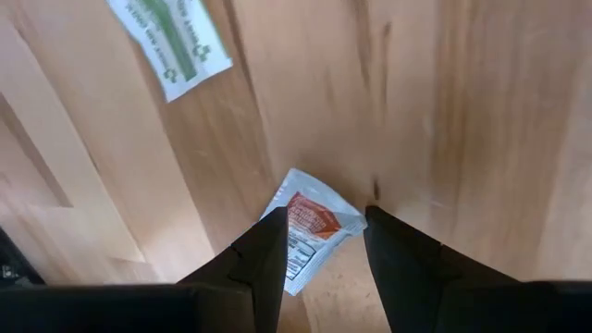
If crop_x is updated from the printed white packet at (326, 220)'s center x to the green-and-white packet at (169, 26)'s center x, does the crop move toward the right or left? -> Left
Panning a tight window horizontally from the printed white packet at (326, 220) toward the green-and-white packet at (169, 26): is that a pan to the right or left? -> Left
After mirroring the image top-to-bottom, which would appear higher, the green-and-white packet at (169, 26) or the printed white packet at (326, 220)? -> The printed white packet
